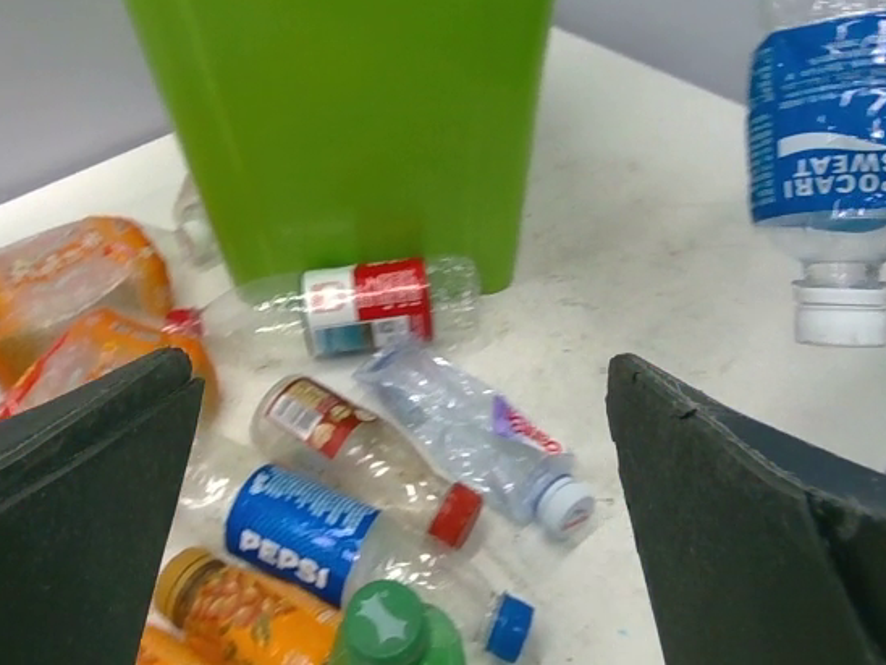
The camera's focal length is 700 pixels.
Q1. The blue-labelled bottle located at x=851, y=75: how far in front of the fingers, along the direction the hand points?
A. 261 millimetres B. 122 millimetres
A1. B

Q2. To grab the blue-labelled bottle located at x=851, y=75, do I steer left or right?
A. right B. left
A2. A

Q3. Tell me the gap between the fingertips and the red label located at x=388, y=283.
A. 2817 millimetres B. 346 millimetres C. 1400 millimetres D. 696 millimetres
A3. B

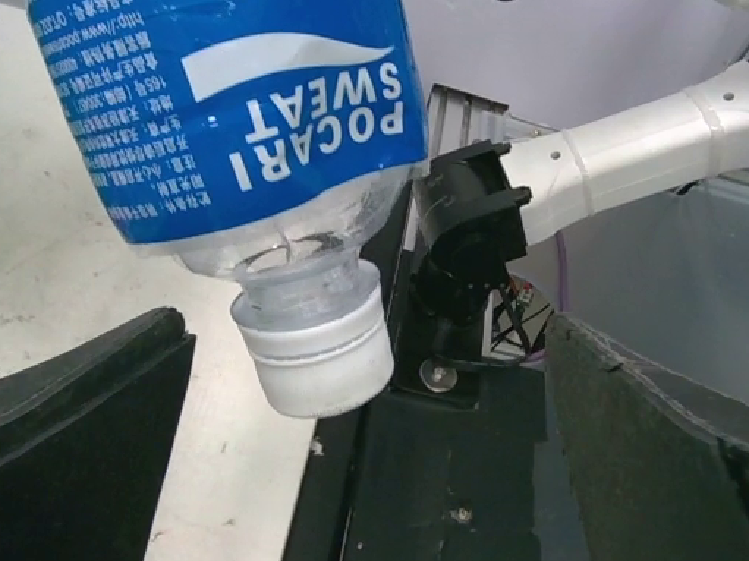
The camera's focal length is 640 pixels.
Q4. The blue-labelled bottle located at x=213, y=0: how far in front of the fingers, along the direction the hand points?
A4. 11 millimetres

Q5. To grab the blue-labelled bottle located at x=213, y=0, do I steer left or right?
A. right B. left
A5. B

